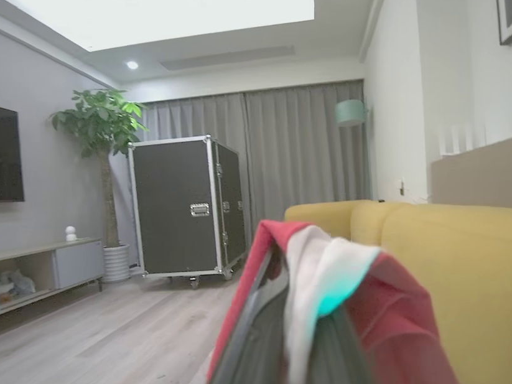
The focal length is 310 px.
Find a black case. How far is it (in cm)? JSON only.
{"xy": [184, 168], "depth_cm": 253.0}
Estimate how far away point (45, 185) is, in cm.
259.0
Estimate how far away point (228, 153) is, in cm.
298.4
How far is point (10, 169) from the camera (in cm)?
221.8
